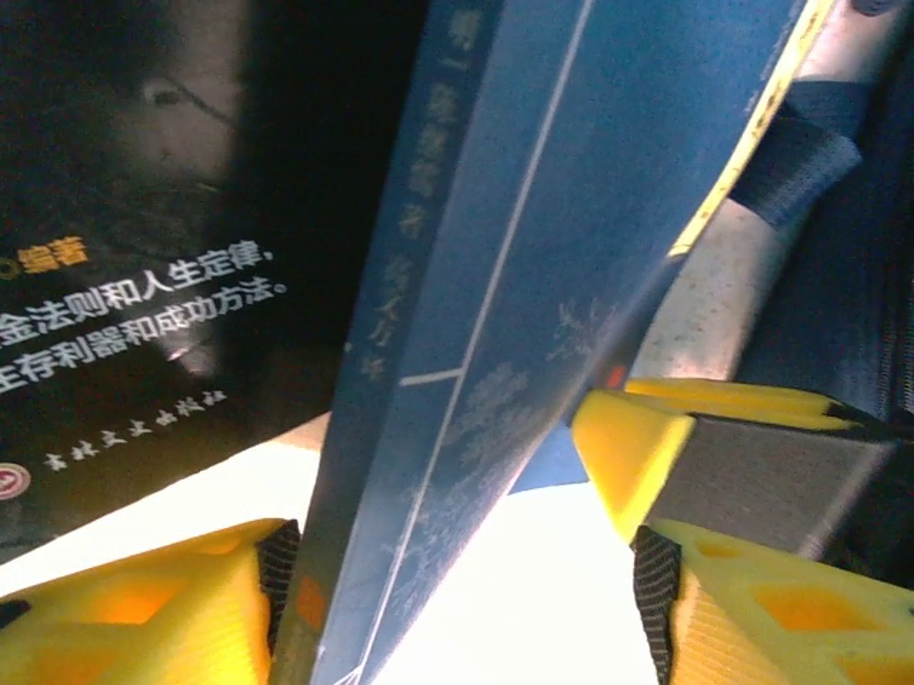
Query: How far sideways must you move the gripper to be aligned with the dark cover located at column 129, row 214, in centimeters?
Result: left 4.4cm
